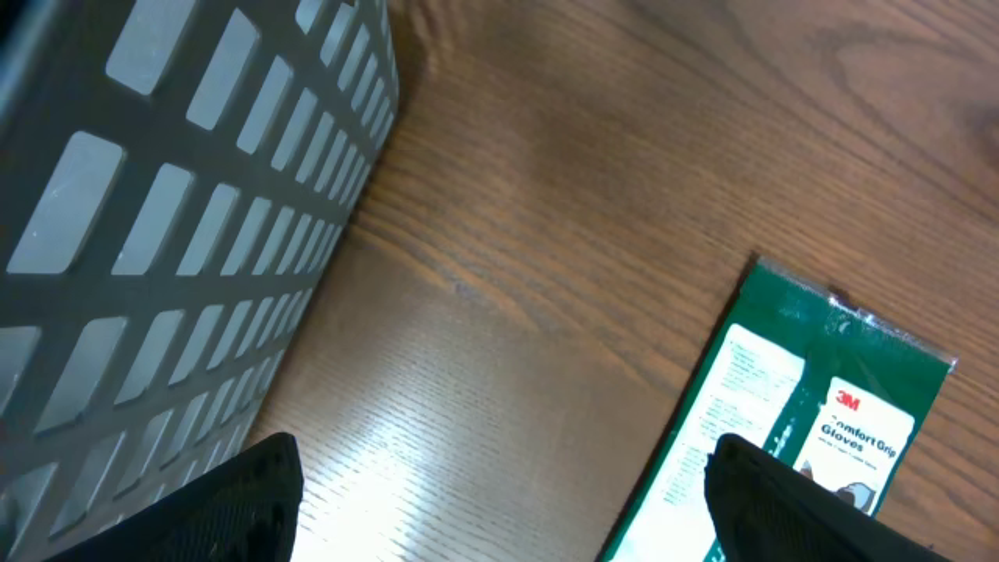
Query: What's the spacing between the jaw tips and the grey basket at (x=199, y=110)? Roughly is fine. Tell me briefly.
Result: Straight-line range from the fingertips to the grey basket at (x=199, y=110): 10cm.
Query: What's the spacing between the jaw tips and the light green packet at (x=817, y=381)? Roughly is fine. Tell me briefly.
Result: Straight-line range from the fingertips to the light green packet at (x=817, y=381): 29cm.
